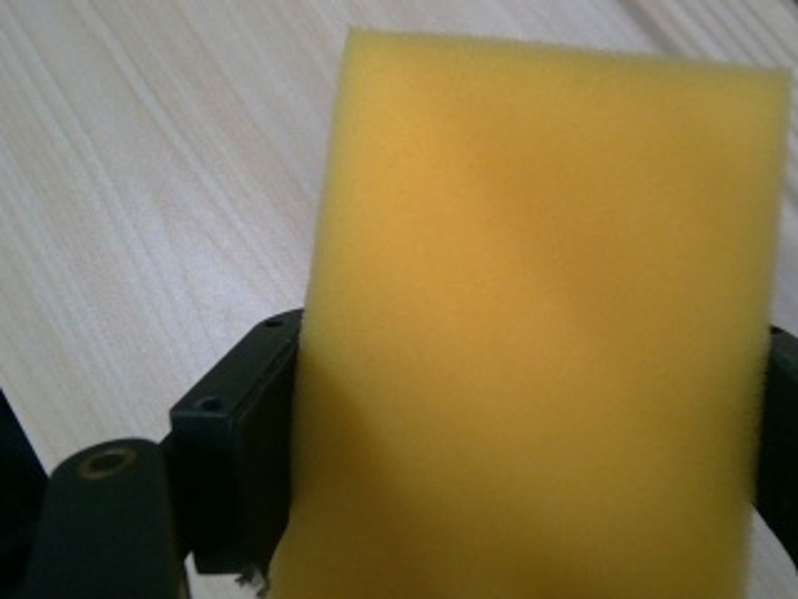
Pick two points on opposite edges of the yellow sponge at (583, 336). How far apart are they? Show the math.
Physical size: about 6.8 cm
Edge pixels: (305, 312), (765, 353)
Size in the image = sqrt((765 - 305)^2 + (353 - 312)^2) = 462 px
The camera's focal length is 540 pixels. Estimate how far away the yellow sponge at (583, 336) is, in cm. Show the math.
Distance = focal length * physical size / size in the image = 540 * 6.8 / 462 = 7.9 cm
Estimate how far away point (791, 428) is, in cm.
7.4
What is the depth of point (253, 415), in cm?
6.8
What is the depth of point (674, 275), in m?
0.077
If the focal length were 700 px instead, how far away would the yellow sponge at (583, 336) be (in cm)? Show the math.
Distance = focal length * physical size / size in the image = 700 * 6.8 / 462 = 10.3 cm
